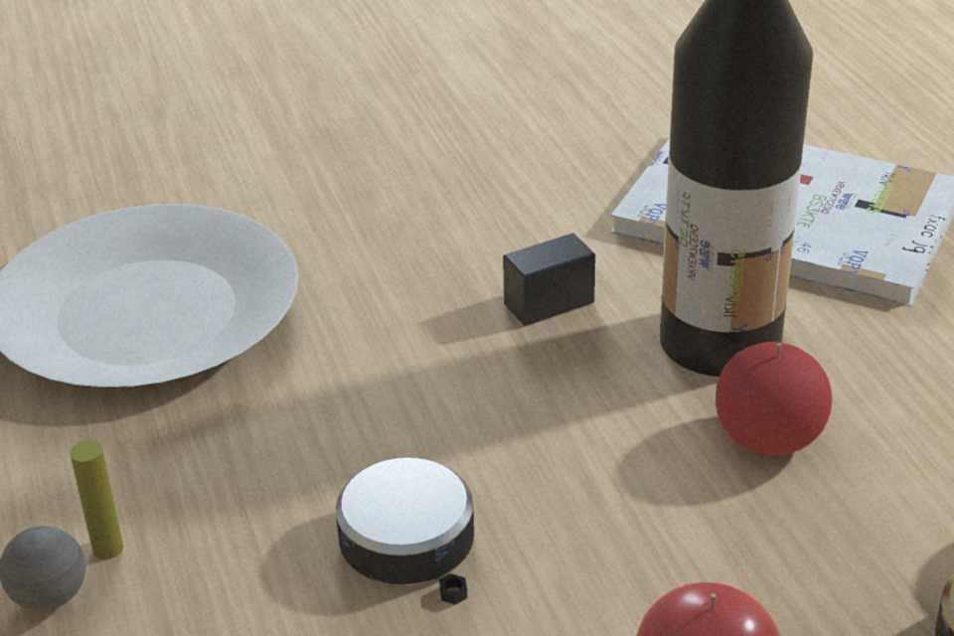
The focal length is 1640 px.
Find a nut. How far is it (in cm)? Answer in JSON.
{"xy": [451, 583], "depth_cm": 99.5}
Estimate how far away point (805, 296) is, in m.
1.226
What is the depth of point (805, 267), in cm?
123.8
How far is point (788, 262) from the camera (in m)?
1.121
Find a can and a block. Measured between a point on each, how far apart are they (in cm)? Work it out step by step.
Can: pixel (405, 522), depth ≈ 99.4 cm
Block: pixel (549, 278), depth ≈ 118.9 cm
Offset in the image plane ≈ 18.0 cm
Depth offset = 118.9 − 99.4 = 19.5 cm
Straight-line distance = √(offset in the image plane² + depth offset²) = √(18.0² + 19.5²) = 26.5 cm
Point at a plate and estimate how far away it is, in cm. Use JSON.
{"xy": [143, 294], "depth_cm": 124.3}
